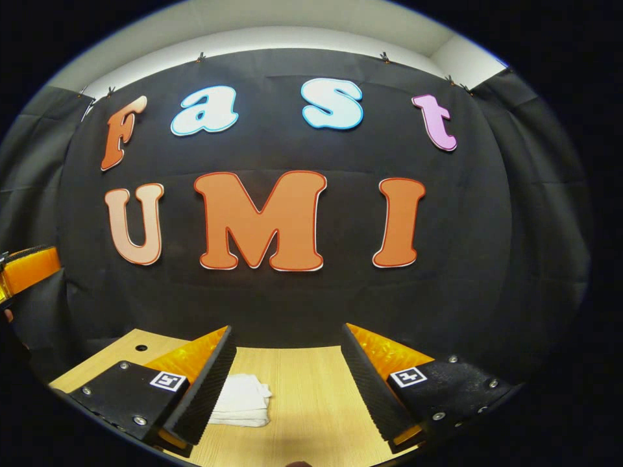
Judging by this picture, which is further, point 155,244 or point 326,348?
point 326,348

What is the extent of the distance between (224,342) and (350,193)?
0.533m

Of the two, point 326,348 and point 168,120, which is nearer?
point 168,120

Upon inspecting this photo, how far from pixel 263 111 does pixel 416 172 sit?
517 millimetres

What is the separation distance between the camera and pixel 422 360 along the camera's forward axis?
0.271 feet

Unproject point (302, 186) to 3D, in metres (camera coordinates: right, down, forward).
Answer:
(-0.023, -0.144, 0.550)

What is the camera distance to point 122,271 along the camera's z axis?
1.738 feet

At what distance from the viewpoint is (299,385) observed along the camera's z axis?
18.83 inches

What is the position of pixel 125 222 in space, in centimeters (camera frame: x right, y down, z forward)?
(-63.4, -5.1, 50.5)

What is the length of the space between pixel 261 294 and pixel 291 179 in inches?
15.67

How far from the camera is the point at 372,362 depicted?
0.091 m

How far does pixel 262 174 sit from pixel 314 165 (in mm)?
147

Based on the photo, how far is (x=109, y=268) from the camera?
1.676ft

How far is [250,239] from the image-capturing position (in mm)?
561

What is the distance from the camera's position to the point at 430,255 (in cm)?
64.6

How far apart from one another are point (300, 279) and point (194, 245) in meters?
0.343

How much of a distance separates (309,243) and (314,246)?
0.019m

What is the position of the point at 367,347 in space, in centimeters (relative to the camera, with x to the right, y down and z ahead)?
(3.7, 7.9, 10.8)

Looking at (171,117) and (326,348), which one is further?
(326,348)

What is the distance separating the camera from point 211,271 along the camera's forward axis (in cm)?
57.1

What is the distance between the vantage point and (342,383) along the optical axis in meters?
0.483
